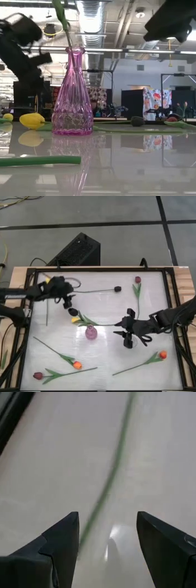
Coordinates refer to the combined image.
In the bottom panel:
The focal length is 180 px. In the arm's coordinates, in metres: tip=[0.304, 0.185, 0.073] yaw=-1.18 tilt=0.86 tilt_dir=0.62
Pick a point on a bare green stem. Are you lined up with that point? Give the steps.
Bare green stem: at (114, 471)
Where the gripper would land if it went straight down: (121, 543)
Gap right in the picture: about -0.001 m
Gap up in the picture: about 0.077 m
Picture right, in the arm's axes = (cos(yaw), sin(yaw)) = (cos(-1.18), sin(-1.18)) = (0.381, -0.925)
Picture up, in the arm's axes = (-sin(yaw), cos(yaw)) = (0.925, 0.381)
Move = gap right * picture right + gap up * picture up = -0.001 * (0.381, -0.925) + 0.077 * (0.925, 0.381) = (0.071, 0.030) m
Goal = tip + move = (0.304, 0.185) + (0.071, 0.030) = (0.375, 0.215) m
Length of the move = sqrt(0.071^2 + 0.030^2) = 0.077 m
Lined up (within 0.02 m)? 0.077 >= 0.02, so no
